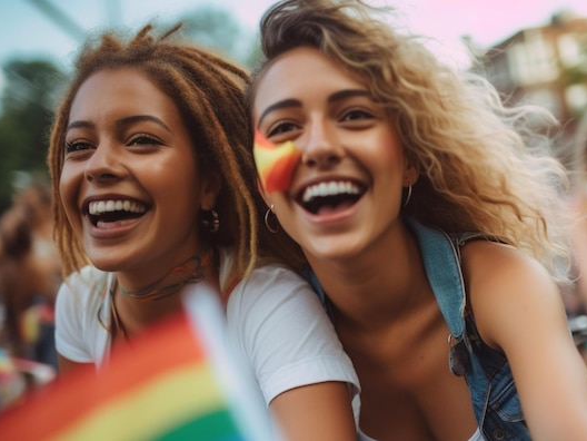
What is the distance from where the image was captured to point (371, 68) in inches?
63.2

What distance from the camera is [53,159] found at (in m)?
1.97

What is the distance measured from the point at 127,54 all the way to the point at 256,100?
0.39 m

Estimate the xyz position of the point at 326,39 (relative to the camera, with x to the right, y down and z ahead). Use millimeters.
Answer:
(70, -384, 1603)

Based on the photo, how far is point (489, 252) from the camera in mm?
1684

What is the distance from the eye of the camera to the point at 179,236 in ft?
5.94

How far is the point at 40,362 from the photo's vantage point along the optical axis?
450 centimetres

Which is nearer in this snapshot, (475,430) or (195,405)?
(195,405)

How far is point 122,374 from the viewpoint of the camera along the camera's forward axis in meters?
1.51

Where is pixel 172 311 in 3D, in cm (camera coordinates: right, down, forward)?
(-29, 22, 183)

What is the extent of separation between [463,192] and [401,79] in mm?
334

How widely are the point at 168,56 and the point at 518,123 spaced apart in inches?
36.8

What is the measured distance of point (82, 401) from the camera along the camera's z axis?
57.8 inches

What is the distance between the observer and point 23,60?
25127mm

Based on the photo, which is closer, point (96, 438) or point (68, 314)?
point (96, 438)

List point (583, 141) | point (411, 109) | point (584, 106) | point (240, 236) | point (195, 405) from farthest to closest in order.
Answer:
point (584, 106)
point (583, 141)
point (240, 236)
point (411, 109)
point (195, 405)

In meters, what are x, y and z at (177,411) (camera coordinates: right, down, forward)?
(-0.20, 0.33, 1.30)

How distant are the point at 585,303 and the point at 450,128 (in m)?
2.08

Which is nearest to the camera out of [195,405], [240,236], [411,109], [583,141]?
[195,405]

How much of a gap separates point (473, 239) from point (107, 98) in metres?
0.92

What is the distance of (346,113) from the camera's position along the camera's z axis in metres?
1.58

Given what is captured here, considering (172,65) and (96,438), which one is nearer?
(96,438)

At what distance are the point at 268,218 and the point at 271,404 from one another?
0.47 m
